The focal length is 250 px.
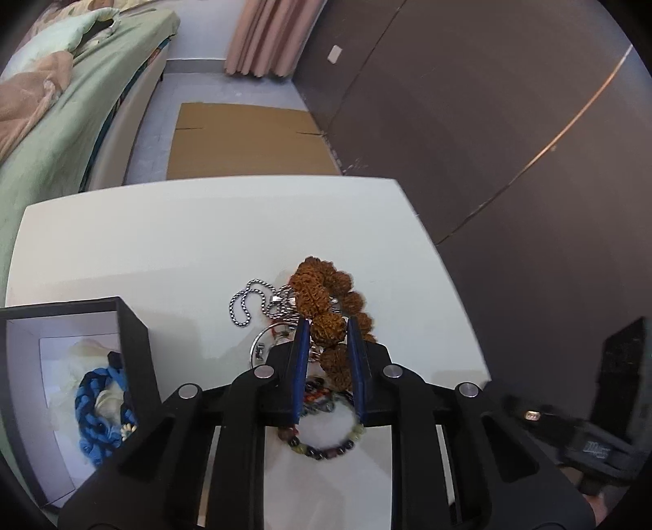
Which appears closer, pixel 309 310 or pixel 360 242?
pixel 309 310

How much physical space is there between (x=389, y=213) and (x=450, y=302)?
12.1 centimetres

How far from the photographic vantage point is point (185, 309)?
148mm

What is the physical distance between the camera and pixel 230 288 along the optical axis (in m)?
0.169

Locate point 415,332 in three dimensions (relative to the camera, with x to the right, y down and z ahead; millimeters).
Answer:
(81, 64, 212)

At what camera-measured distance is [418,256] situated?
0.260 meters

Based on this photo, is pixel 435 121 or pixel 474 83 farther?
pixel 435 121

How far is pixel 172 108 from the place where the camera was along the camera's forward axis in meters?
0.854

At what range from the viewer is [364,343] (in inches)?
3.87

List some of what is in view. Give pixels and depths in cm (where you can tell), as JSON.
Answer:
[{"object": "green cover", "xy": [61, 122]}, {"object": "dark wall", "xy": [489, 122], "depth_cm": 45.6}, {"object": "blue braided bracelet", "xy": [96, 408]}, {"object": "silver chain necklace", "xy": [240, 302]}, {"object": "brown knobbly bead bracelet", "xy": [318, 289]}, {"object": "open black box", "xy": [135, 351], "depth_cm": 9.1}]

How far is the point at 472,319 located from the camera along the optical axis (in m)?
0.578

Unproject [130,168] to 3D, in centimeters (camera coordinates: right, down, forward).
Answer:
(-69.6, -32.9, 64.2)

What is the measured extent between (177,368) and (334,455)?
119mm

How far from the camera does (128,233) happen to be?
150mm

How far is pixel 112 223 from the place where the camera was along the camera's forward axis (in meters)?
0.146

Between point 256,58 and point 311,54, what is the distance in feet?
1.073

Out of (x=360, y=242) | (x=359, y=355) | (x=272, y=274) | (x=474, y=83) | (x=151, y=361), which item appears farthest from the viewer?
(x=474, y=83)

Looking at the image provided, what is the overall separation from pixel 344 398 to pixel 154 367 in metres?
0.132
